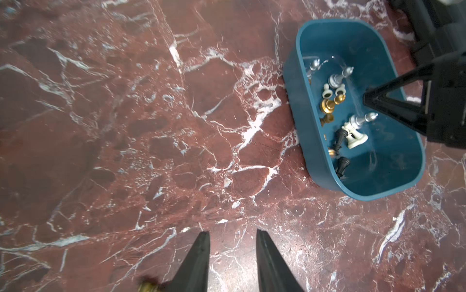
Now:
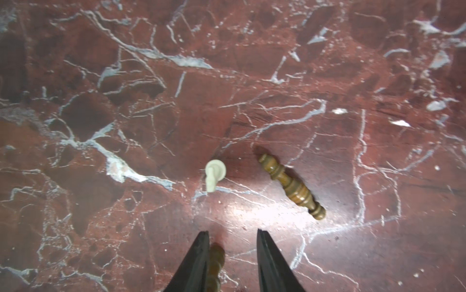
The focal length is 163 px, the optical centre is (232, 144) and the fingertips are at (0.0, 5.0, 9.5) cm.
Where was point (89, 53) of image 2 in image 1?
out of view
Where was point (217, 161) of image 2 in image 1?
out of view
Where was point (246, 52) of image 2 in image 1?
[113, 218]
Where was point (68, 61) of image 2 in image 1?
out of view
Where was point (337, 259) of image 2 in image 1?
out of view
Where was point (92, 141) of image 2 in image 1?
out of view
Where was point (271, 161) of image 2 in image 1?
[146, 287]
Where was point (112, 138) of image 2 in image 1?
out of view
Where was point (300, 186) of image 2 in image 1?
out of view
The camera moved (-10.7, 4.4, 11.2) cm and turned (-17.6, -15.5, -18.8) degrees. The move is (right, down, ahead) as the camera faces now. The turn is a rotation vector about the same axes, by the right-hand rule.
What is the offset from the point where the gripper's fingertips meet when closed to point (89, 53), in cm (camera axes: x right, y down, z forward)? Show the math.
In image 1: out of view, so can't triangulate
Depth ≈ 14.1 cm
Right of the camera ≈ -12.4 cm
Down from the camera ≈ -7.4 cm
Offset = (right, down, depth) − fingertips = (-12.4, -7.4, 14.1) − (0.0, 5.0, 9.5) = (-12.4, -12.4, 4.6) cm
Is that point where the fingertips would close? no
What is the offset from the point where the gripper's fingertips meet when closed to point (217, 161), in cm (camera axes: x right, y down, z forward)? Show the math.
In image 1: out of view, so can't triangulate
Depth ≈ 14.4 cm
Right of the camera ≈ -1.3 cm
Down from the camera ≈ 1.3 cm
Offset = (right, down, depth) − fingertips = (-1.3, 1.3, 14.4) − (0.0, 5.0, 9.5) = (-1.3, -3.7, 4.9) cm
Is that point where the fingertips would close? no
